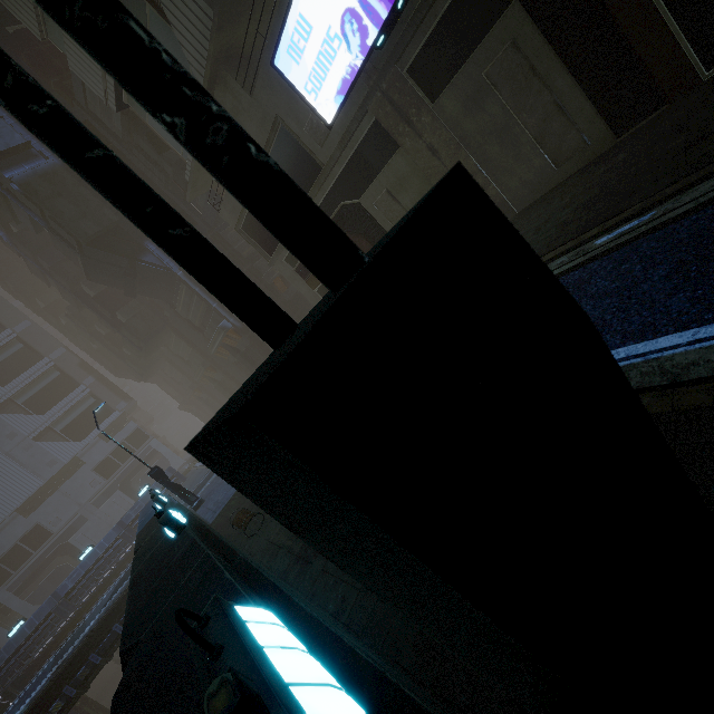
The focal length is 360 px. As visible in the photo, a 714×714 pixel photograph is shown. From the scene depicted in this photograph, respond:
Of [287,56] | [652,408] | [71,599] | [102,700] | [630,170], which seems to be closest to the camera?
[652,408]

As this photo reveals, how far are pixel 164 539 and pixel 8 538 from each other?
5882 centimetres

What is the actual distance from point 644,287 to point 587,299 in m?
0.83

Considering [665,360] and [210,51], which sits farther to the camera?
[210,51]

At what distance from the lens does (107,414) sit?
53812 mm

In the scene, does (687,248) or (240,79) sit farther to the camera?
(240,79)

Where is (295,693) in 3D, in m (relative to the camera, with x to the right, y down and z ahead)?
(-0.18, 1.00, 1.06)

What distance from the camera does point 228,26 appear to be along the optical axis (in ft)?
42.4

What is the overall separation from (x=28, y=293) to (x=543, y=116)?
67.9 meters

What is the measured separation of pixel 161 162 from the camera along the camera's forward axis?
24609 millimetres

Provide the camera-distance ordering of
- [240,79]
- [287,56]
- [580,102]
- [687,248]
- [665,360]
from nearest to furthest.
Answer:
[665,360] < [687,248] < [580,102] < [287,56] < [240,79]

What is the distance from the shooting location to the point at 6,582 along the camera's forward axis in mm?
43688

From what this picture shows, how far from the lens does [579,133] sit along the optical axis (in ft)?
32.3

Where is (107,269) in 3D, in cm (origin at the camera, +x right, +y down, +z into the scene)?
(-1957, -687, 2802)

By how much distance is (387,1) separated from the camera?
9875 millimetres

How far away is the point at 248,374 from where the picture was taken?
3534 cm

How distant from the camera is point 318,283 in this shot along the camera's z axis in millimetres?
20484

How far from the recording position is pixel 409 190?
1362 centimetres

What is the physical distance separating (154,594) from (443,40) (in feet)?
46.0

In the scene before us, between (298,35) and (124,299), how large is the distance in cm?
3376

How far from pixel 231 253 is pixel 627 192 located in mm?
25543

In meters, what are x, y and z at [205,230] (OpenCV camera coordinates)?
(-11.61, -9.73, 27.42)

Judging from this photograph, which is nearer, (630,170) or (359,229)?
(630,170)
